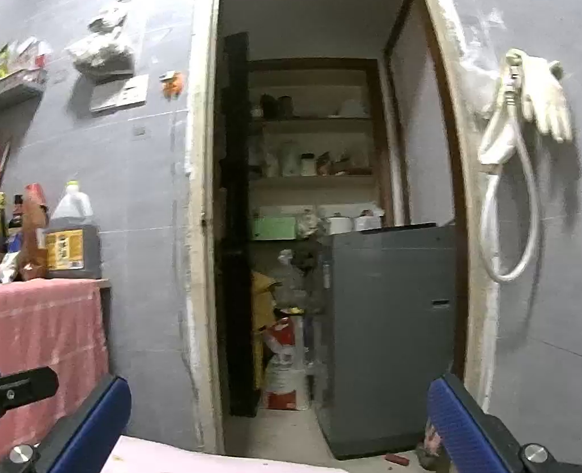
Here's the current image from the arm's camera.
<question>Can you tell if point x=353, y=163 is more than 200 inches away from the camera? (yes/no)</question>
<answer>no</answer>
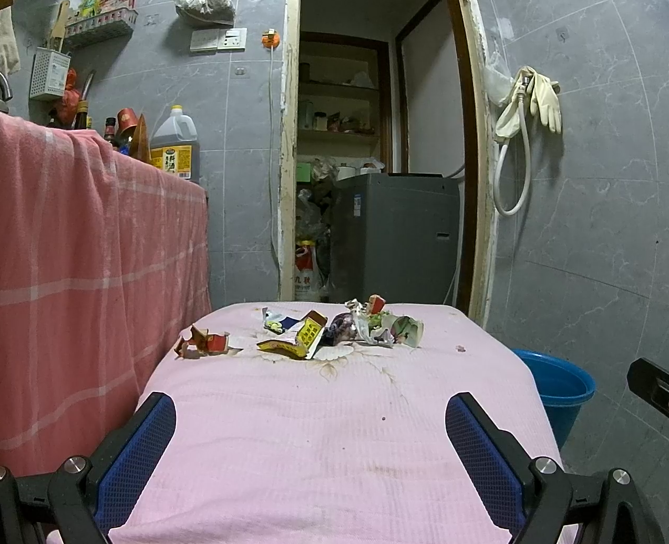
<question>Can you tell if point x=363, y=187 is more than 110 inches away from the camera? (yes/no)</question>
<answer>no</answer>
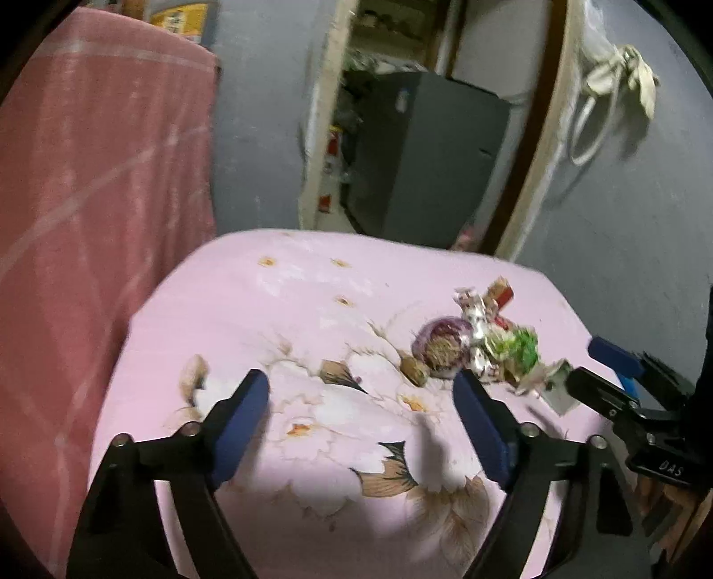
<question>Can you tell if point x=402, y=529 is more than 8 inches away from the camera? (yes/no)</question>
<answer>no</answer>
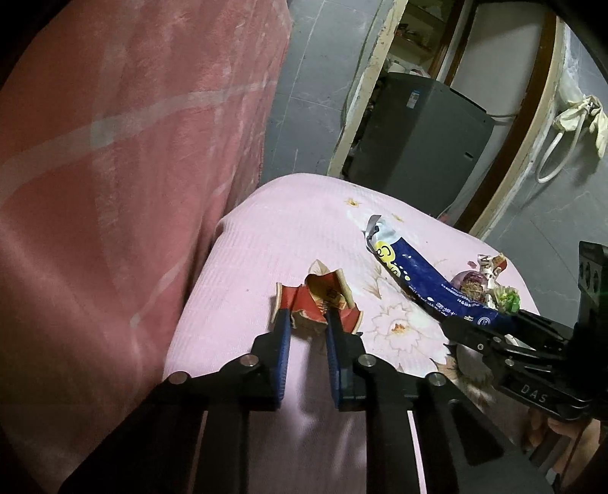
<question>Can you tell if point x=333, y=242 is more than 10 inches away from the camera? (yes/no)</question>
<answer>no</answer>
